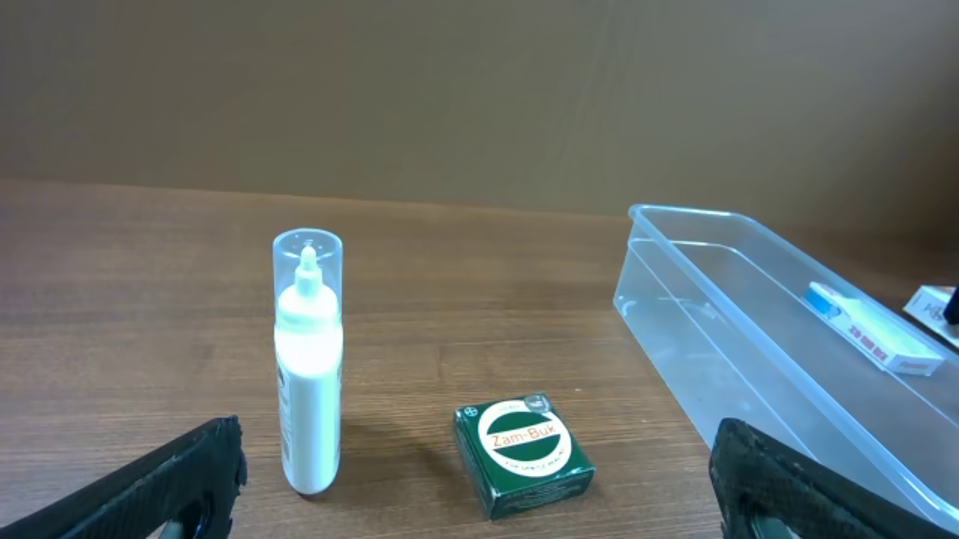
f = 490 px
Q: If the end effector travels 6.5 centimetres straight along where it's pointed, does it stop short of the bottle? Yes or no?
A: Yes.
Q: Is the gripper currently to the right of the bottle, so that it must move left? Yes or no?
A: Yes.
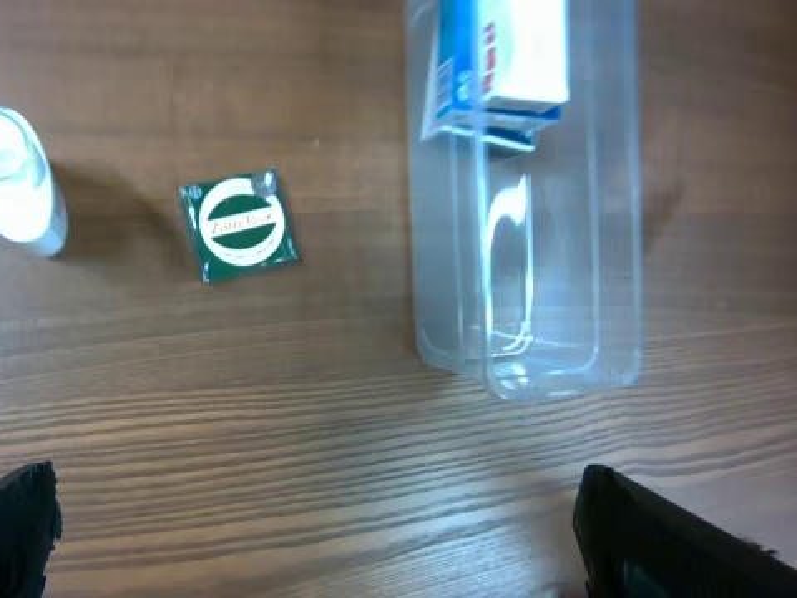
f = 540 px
Q: If the end effector travels 50 centimetres straight along where it's pointed, does it stop short of the packet seen at (239, 226)? Yes or no?
A: No.
Q: Is the gripper currently to the right of the packet seen at (239, 226), so that it must move left? Yes or no?
A: Yes.
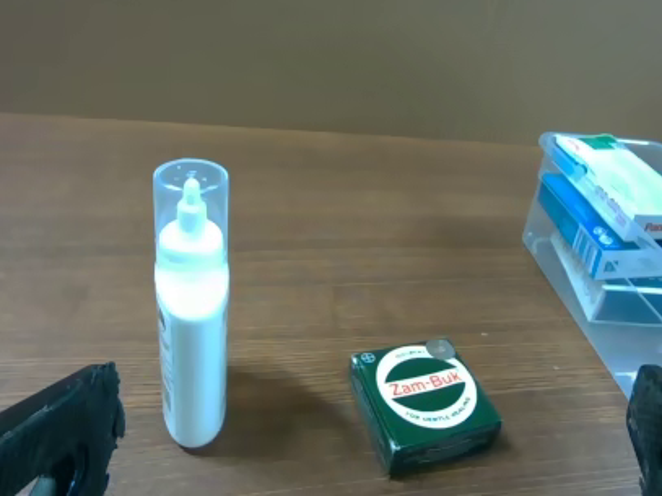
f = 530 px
Q: If the end effector travels 4.1 centimetres straight along where it's pointed, does it stop short of the capped white bottle? Yes or no?
A: Yes.
Q: Is the gripper currently to the right of the capped white bottle, so that it must move left? Yes or no?
A: Yes.
